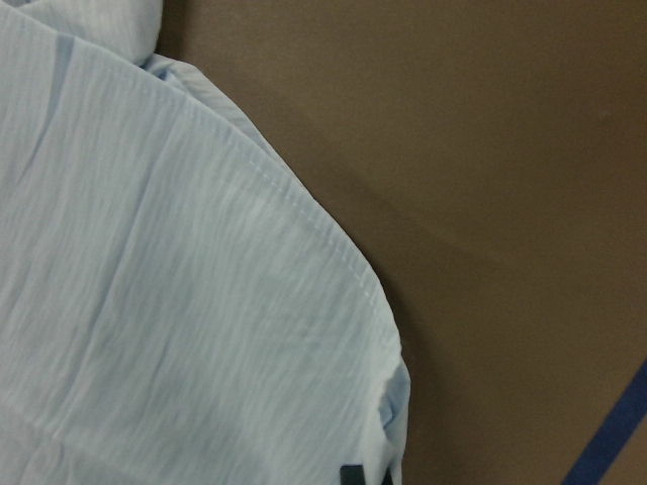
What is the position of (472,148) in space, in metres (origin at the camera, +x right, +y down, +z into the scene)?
(0.053, -0.034, 0.169)

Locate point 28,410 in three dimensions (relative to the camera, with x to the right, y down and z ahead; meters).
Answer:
(-0.131, 0.075, 0.206)

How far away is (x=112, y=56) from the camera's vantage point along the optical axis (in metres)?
0.190

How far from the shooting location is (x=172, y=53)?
0.192 meters

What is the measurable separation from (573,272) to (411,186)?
2.52 inches

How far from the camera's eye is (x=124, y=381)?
0.195 meters

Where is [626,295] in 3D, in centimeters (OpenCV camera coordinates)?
(10.4, 1.9, 16.0)

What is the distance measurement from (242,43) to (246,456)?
16.3 centimetres

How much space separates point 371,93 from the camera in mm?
176

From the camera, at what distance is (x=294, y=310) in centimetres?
17.8

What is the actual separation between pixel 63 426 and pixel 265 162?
0.475ft

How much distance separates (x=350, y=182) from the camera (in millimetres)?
178

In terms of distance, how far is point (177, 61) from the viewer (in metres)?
0.191

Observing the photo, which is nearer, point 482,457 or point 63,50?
point 482,457

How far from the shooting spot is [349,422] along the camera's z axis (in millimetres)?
169

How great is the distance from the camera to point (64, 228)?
0.658ft

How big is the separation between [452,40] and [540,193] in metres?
0.063

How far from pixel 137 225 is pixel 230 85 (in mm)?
68

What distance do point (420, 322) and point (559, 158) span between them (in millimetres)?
76

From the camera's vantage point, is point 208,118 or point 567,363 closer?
point 567,363
